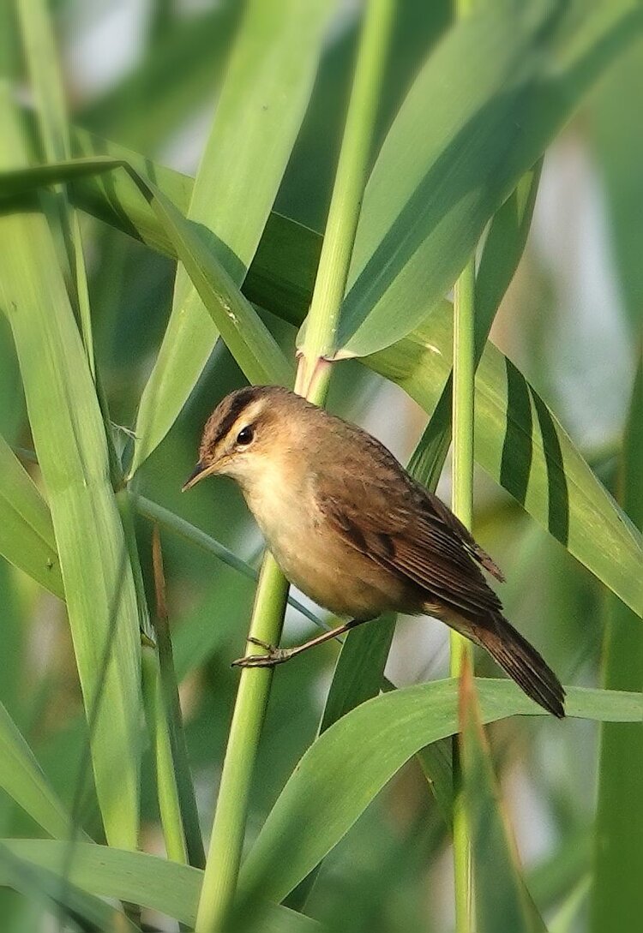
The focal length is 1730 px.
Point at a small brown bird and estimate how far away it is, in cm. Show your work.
Pixel: (359, 528)
Edges: (213, 410), (564, 699)
Size in pixels = √((564 - 213)² + (699 - 410)²) = 455 px
Real size ≈ 13.2 cm
Distance = focal length · real size / size in pixels = 1730 · 13.2 / 455 = 50.2 cm
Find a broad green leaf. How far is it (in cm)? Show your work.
Pixel: (499, 436)
Edges: (70, 165), (639, 543)
Size in pixels = √((639 - 70)² + (543 - 165)²) = 683 px
Real size ≈ 17.5 cm
Distance = focal length · real size / size in pixels = 1730 · 17.5 / 683 = 44.3 cm
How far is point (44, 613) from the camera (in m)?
0.462
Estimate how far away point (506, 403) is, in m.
0.447
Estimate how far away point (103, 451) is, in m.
0.404
